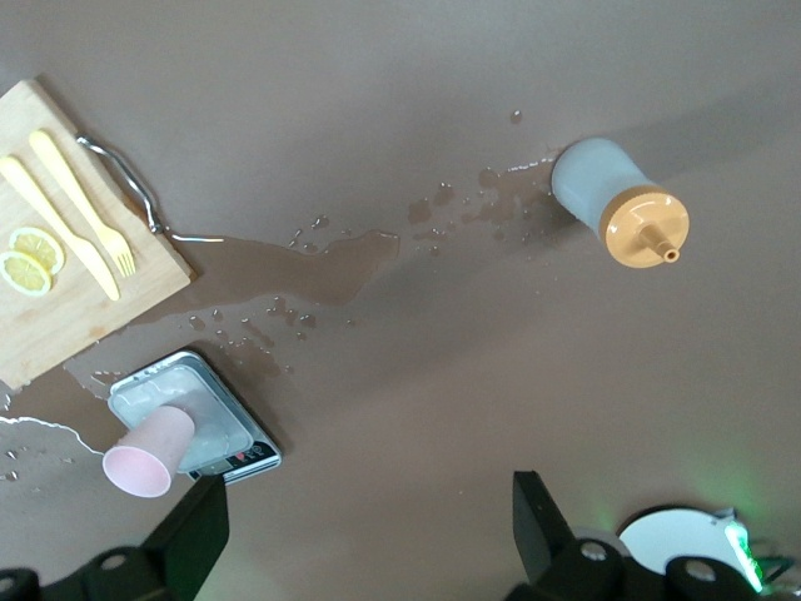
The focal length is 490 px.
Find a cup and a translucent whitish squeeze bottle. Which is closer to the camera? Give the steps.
Cup: at (140, 463), depth ≈ 52.3 cm
Translucent whitish squeeze bottle: at (641, 222), depth ≈ 31.7 cm
Compare the depths: 31.7 < 52.3
Closer to the camera: translucent whitish squeeze bottle
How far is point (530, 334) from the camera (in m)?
0.547
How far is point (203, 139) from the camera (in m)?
0.476
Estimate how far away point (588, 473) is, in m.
0.639
